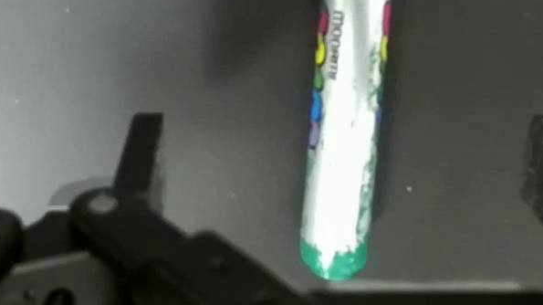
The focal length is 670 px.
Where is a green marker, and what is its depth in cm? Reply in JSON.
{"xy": [352, 57], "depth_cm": 16.7}
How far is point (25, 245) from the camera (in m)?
0.110
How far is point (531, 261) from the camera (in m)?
0.210
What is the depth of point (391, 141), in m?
0.195
